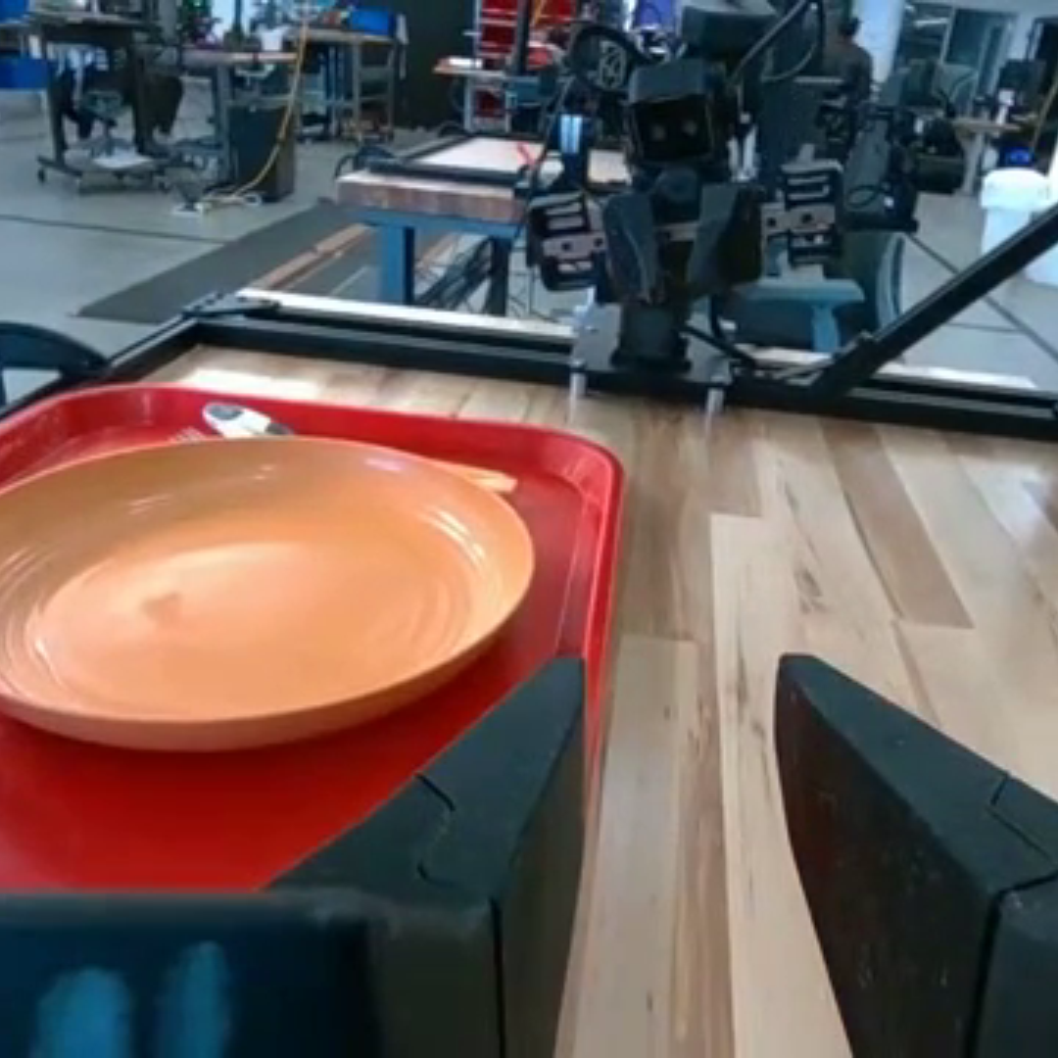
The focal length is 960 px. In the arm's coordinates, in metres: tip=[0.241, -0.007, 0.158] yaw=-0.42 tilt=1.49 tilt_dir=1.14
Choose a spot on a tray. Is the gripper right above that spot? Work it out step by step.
Tray: at (22, 809)
Spot straight below the gripper: below the image
Error right in the image ≈ -0.190 m
Error up in the image ≈ 0.153 m
Image right, in the arm's axes = (cos(yaw), sin(yaw)) = (cos(-0.42), sin(-0.42)) = (0.913, -0.408)
Image up, in the arm's axes = (-sin(yaw), cos(yaw)) = (0.408, 0.913)
Move = error right × image right + error up × image up = -0.190 × (0.913, -0.408) + 0.153 × (0.408, 0.913) = (-0.111, 0.217) m
Target = tip + move = (0.241, -0.007) + (-0.111, 0.217) = (0.130, 0.210) m
Length of the move = √((-0.111)² + 0.217²) = 0.244 m
Lined up (within 0.02 m)? 0.244 ≥ 0.02, so no
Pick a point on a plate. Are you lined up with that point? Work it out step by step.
Plate: at (210, 592)
Spot straight below the gripper: below the image
Error right in the image ≈ -0.179 m
Error up in the image ≈ 0.291 m
Image right, in the arm's axes = (cos(yaw), sin(yaw)) = (cos(-0.42), sin(-0.42)) = (0.913, -0.408)
Image up, in the arm's axes = (-sin(yaw), cos(yaw)) = (0.408, 0.913)
Move = error right × image right + error up × image up = -0.179 × (0.913, -0.408) + 0.291 × (0.408, 0.913) = (-0.045, 0.339) m
Target = tip + move = (0.241, -0.007) + (-0.045, 0.339) = (0.196, 0.332) m
Length of the move = √((-0.045)² + 0.339²) = 0.342 m
Lined up (within 0.02 m)? 0.342 ≥ 0.02, so no
